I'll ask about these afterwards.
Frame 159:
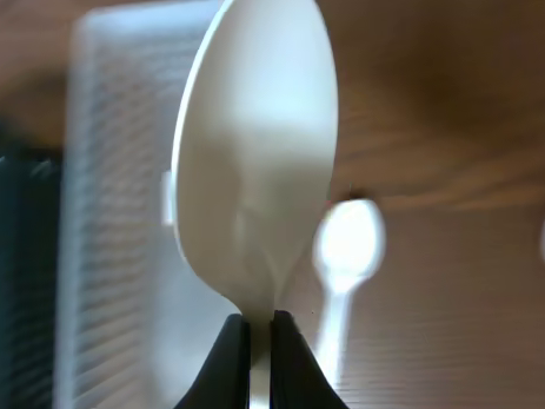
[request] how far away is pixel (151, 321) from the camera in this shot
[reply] 31.4 centimeters.
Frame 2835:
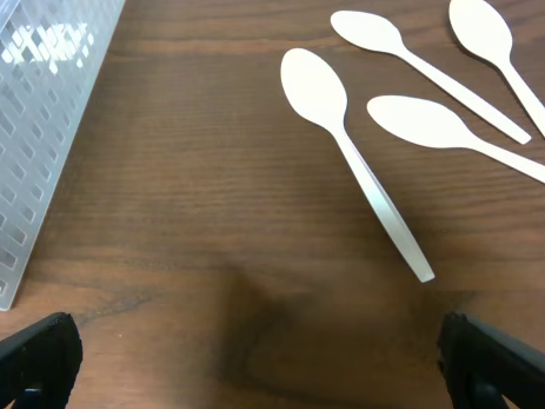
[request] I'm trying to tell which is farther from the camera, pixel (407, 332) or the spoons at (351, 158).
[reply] The spoons at (351, 158).
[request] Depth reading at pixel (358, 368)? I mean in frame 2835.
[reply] 17.4 centimeters.
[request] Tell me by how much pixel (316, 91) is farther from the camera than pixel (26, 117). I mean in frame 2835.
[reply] 6.5 centimeters.
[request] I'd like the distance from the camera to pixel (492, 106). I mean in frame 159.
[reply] 27.8 centimeters.
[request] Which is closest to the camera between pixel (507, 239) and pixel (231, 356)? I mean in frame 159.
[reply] Pixel (231, 356).
